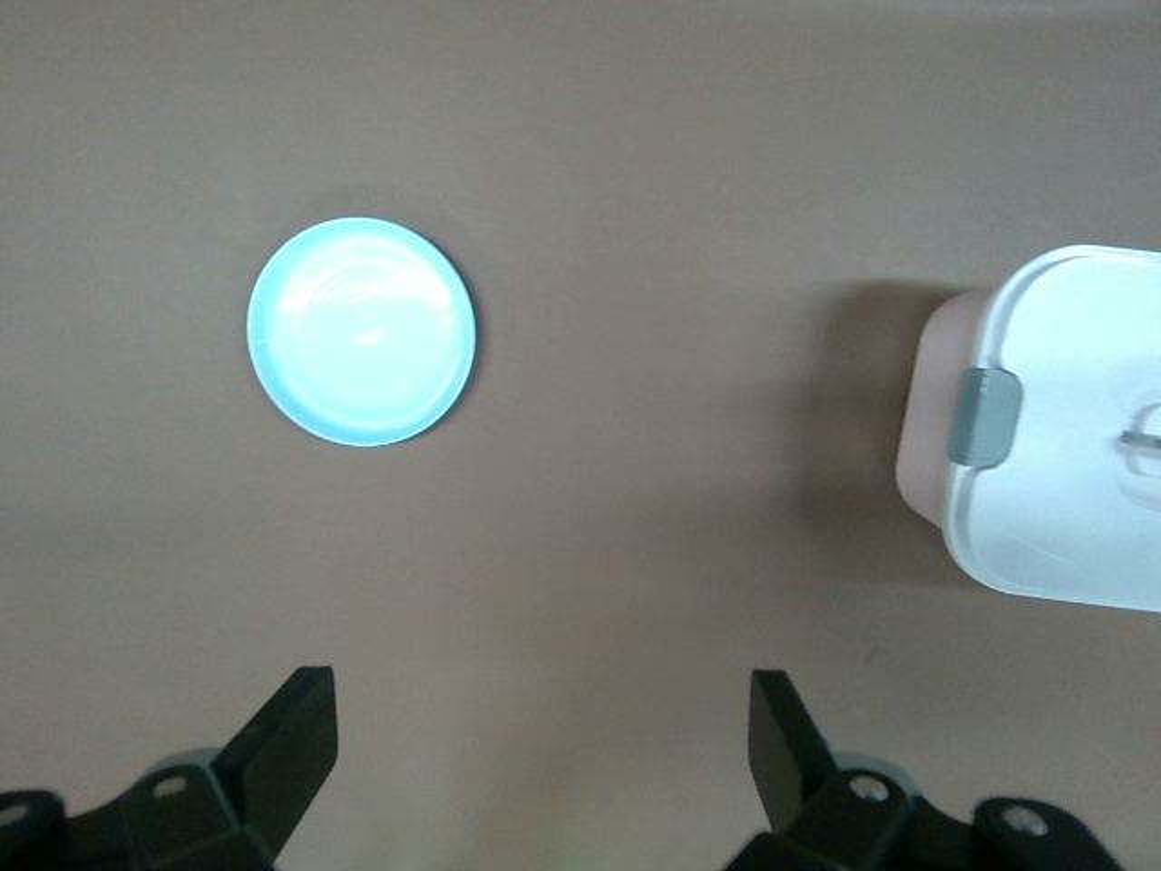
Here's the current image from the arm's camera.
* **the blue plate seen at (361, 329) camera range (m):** 0.578
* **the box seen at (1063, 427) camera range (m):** 0.459
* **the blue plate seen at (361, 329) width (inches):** 7.3
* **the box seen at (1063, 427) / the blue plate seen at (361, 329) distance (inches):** 20.5
